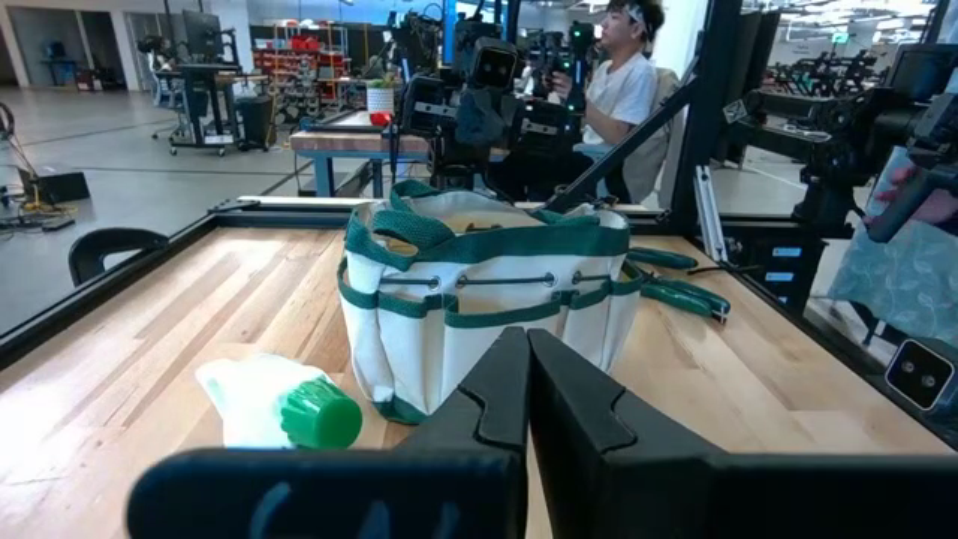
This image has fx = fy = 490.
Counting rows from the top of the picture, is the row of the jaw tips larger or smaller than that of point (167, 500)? Smaller
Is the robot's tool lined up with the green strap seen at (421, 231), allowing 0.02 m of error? Nope
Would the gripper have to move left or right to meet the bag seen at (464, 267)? left
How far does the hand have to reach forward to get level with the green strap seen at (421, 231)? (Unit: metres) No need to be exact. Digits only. 0.18
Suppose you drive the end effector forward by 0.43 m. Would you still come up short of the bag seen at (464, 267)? Nope
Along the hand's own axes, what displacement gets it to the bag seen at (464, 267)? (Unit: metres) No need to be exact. left by 0.02, down by 0.04 and forward by 0.19
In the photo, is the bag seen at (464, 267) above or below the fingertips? Above
